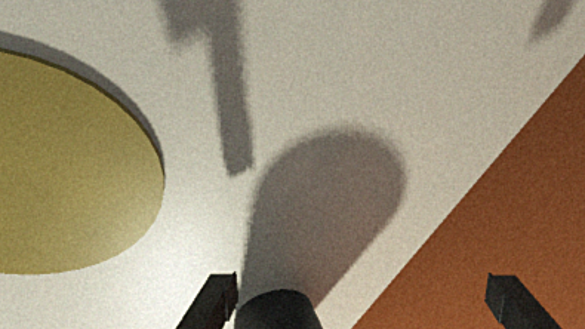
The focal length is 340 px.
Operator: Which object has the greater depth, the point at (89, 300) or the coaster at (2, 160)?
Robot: point at (89, 300)
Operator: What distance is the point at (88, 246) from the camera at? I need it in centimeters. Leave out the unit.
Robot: 16.4
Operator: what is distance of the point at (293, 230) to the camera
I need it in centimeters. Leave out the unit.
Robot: 18.8
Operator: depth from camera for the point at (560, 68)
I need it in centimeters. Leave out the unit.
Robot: 16.5
